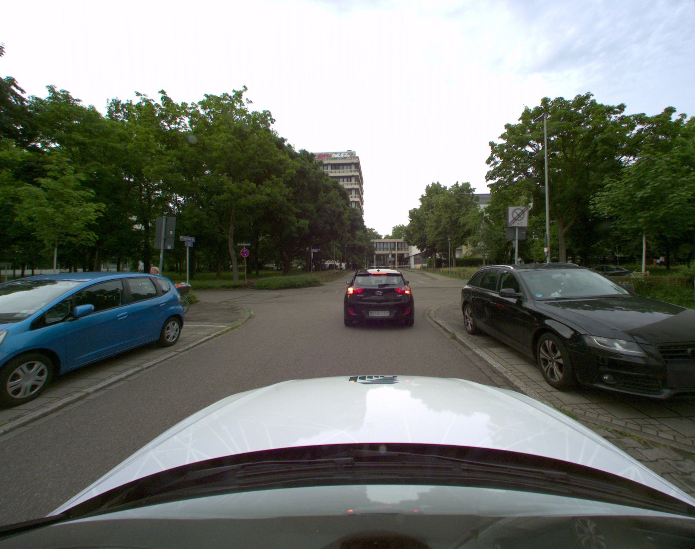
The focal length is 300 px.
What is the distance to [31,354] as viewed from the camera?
155 inches

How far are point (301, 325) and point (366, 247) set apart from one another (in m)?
49.2

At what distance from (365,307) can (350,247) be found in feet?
155

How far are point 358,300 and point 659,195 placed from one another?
1398 centimetres

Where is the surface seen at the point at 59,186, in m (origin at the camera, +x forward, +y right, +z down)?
(13.58, -12.37, -3.78)

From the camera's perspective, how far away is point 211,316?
10.2 meters

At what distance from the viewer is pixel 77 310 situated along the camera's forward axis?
446 cm

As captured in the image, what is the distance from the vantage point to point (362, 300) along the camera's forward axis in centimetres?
707

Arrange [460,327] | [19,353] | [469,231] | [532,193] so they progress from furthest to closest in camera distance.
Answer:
[469,231] > [532,193] > [460,327] > [19,353]

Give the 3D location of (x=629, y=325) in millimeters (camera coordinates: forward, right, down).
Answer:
(2724, 2764, 492)

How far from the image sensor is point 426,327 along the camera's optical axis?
7108 millimetres

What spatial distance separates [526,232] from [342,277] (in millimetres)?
24446

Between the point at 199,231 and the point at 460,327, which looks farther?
the point at 199,231

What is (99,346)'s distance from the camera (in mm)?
4812

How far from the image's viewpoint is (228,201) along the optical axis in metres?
21.6

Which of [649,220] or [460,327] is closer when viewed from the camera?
[460,327]

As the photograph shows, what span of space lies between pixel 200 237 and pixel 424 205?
104 feet

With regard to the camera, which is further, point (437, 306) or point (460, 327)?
point (437, 306)

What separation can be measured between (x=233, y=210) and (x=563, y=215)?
988 inches

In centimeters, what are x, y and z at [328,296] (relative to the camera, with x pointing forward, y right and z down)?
(1509, -93, 109)

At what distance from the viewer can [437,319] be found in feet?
26.3

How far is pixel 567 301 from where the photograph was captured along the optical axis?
139 inches

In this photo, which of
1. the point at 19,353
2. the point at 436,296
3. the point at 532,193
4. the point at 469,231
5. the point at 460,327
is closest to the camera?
the point at 19,353
